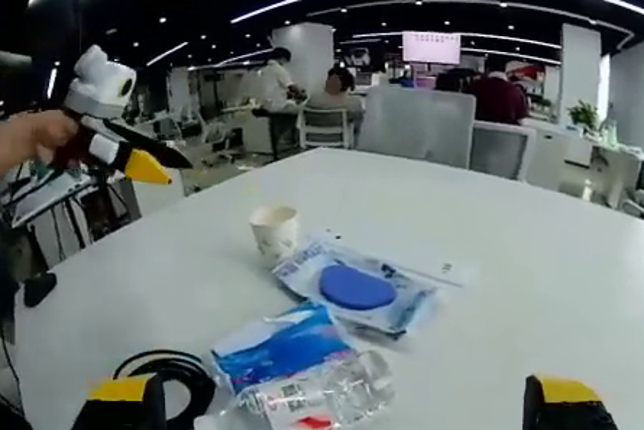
Q1. If this picture were rotated 90 degrees clockwise, which of the bottle at pixel (277, 413) or the blue packet at pixel (293, 340) would be further left?
A1. the bottle

Q2. If the bottle at pixel (277, 413) and the blue disc were lined up directly in front of the lens without changing how far each is from it, which would be at least partly hidden, the blue disc or the bottle at pixel (277, 413)?
A2. the blue disc

Q3. Advising a photographer using on-camera flash on two matching objects: which risks being overexposed, the bottle at pixel (277, 413) or the blue disc?
A3. the bottle

